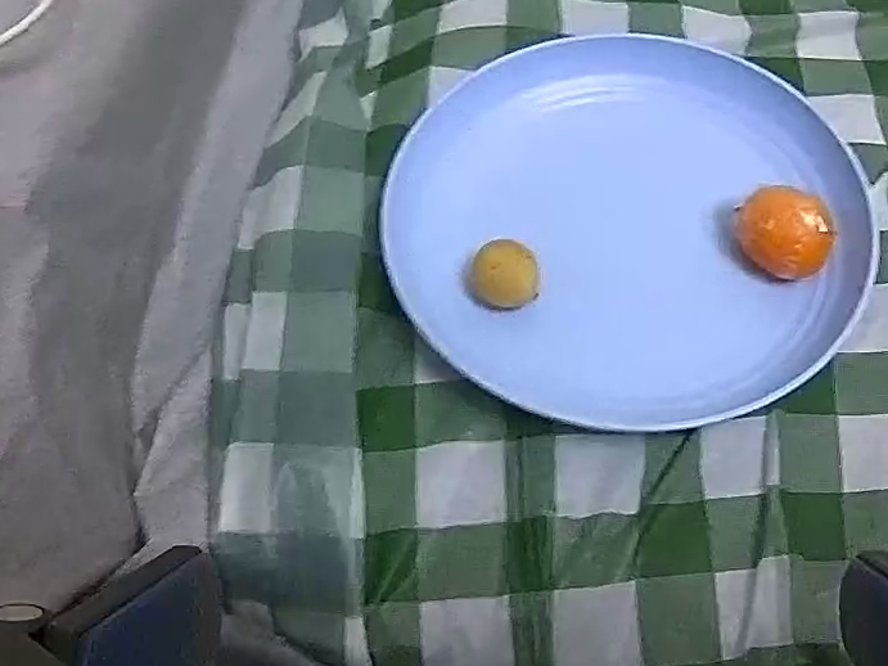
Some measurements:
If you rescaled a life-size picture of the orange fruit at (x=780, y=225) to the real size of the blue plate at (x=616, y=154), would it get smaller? No.
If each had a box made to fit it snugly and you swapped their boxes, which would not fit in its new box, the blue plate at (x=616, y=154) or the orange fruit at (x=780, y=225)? The blue plate.
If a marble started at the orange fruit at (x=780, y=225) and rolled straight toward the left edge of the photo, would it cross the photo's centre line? Yes.
